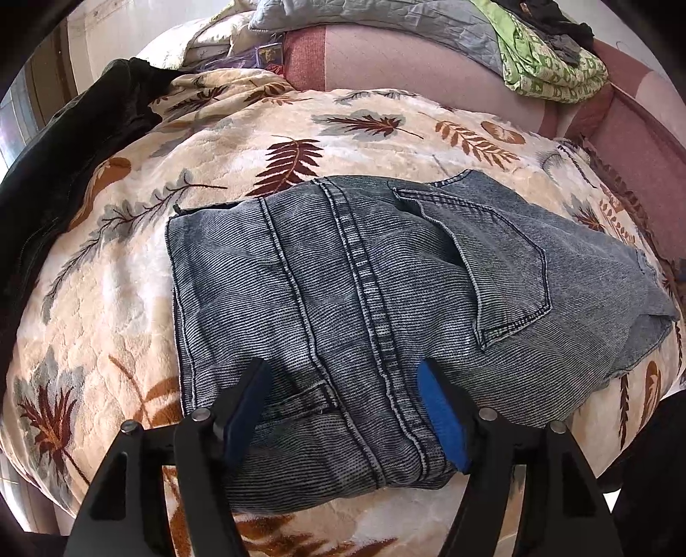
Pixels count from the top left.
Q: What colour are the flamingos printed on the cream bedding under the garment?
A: The cream bedding is printed with leaves, not flamingos.
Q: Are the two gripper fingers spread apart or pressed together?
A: They are spread apart.
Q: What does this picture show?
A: A grey, finely striped garment lies on a cream leaf-patterned cover, with two black gripper fingers with blue inner faces in front of it and more fabrics piled behind.
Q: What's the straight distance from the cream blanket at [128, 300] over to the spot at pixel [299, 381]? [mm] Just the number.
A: 138
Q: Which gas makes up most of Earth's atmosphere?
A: Nitrogen
